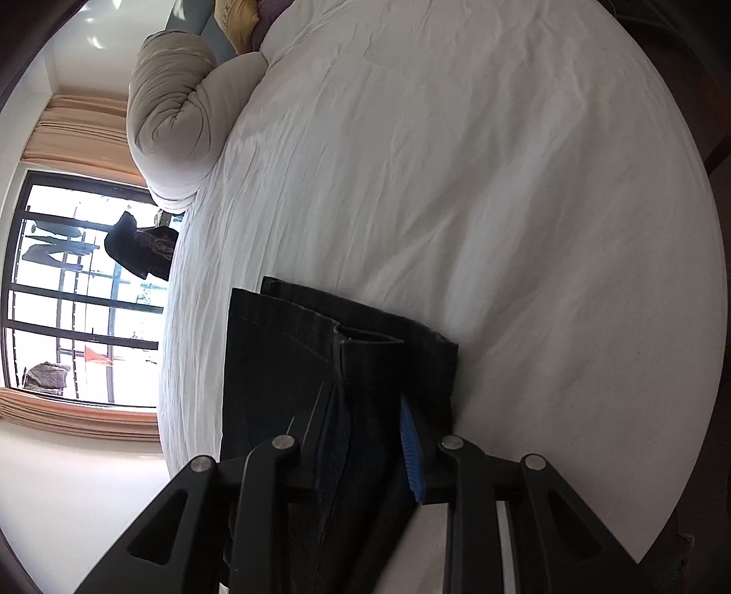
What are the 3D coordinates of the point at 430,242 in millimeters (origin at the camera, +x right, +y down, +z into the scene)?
(30, -37, 132)

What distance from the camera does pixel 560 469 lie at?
0.246 ft

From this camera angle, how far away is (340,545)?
0.124 metres

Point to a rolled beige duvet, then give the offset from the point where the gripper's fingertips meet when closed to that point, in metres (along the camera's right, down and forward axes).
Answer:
(173, 119), offset (-0.561, -0.612, 0.376)

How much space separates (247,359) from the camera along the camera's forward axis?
0.215m

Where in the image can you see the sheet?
(457, 182)

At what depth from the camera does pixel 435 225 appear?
0.130m

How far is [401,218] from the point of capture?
14.6cm

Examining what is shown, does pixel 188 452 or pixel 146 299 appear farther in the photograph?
pixel 146 299

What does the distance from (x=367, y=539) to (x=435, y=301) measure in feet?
0.443

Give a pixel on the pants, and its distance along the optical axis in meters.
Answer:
(292, 365), 0.182 meters

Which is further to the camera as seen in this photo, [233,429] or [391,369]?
[233,429]

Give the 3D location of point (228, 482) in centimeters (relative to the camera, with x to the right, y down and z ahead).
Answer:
(-4.1, 4.8, 6.4)

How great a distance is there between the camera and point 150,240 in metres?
1.453

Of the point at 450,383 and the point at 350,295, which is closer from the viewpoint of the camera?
the point at 450,383

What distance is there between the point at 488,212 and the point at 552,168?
3.8 centimetres

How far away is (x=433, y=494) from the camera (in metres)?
0.065

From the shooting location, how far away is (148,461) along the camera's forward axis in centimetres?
149.8

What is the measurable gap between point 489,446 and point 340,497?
0.083m

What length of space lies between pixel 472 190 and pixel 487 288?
5.0cm
